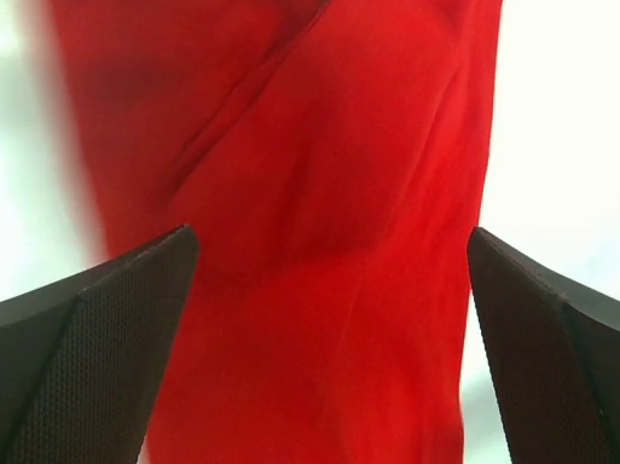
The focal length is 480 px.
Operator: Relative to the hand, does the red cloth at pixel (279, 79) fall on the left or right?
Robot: left
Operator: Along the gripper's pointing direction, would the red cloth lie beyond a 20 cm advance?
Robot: no
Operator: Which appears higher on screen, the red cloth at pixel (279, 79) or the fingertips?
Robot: the red cloth at pixel (279, 79)
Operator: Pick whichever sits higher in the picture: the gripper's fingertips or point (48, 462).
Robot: the gripper's fingertips
